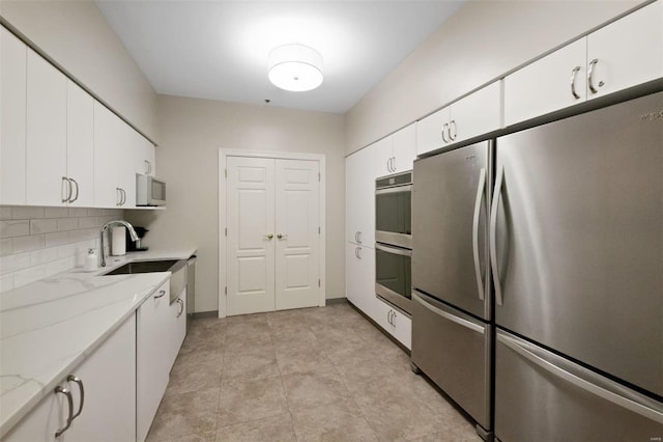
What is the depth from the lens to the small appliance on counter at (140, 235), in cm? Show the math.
Edge pixels: (136, 226), (136, 251)
Physical size across the line of sight ~ 27.9 cm
Size in pixels = 251 - 226 = 25 px
Focal length ~ 290 px
Distance = focal length * physical size / size in pixels = 290 * 27.9 / 25 = 323.6 cm
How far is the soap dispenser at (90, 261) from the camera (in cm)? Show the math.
Edge pixels: (91, 248), (91, 271)
Physical size across the line of sight ~ 16.4 cm
Size in pixels = 271 - 248 = 23 px
Distance = focal length * physical size / size in pixels = 290 * 16.4 / 23 = 206.8 cm
